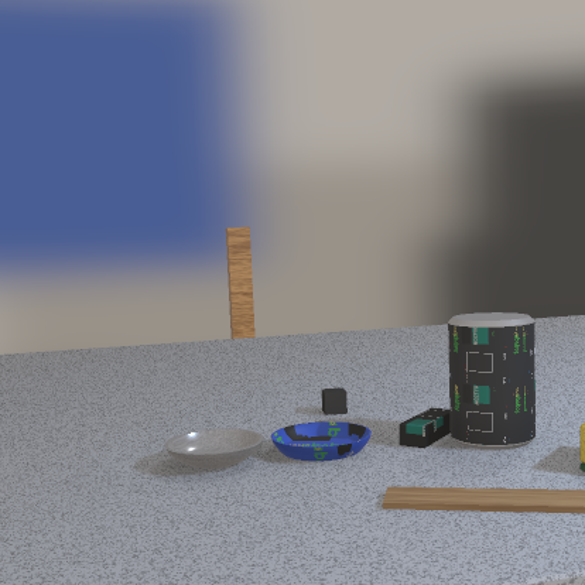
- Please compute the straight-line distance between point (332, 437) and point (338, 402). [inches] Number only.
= 4.2
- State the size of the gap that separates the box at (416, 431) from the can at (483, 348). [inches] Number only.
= 0.2
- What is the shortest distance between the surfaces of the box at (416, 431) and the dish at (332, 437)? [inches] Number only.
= 1.0
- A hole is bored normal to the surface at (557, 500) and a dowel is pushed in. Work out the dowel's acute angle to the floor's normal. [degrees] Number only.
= 2
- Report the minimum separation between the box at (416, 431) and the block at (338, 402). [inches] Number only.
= 4.2
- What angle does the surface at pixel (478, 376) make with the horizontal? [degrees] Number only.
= 90
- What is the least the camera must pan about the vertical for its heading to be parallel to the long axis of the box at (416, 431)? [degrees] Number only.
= 34
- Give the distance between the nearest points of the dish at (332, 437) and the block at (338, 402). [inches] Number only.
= 3.5
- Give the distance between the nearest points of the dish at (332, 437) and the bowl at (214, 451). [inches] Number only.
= 0.3
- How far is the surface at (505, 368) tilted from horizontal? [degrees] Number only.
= 90
